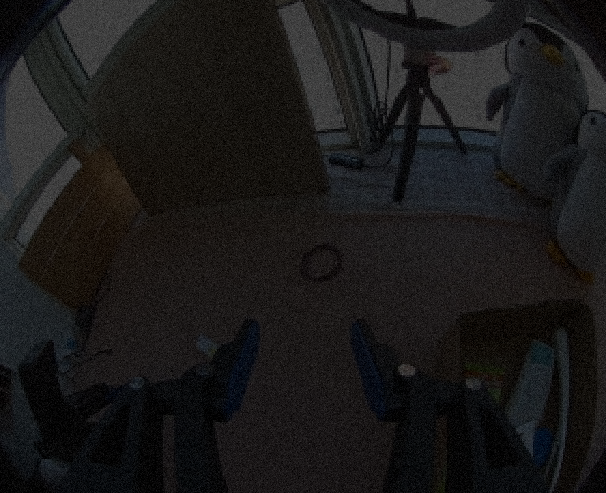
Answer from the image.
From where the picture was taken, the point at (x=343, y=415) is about 17.6 cm away.
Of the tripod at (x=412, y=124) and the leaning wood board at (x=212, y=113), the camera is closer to the tripod.
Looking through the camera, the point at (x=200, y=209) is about 47.3 cm away.
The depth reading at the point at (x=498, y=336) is 15.8 cm.
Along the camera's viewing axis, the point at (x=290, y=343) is 23.9 cm out.
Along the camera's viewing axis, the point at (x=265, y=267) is 31.4 cm out.
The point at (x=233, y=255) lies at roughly 34.9 cm from the camera.
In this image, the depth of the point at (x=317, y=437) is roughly 16.8 cm.
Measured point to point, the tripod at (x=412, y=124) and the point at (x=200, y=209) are 43.2 cm apart.
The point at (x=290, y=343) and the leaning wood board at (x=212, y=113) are 36.0 cm apart.
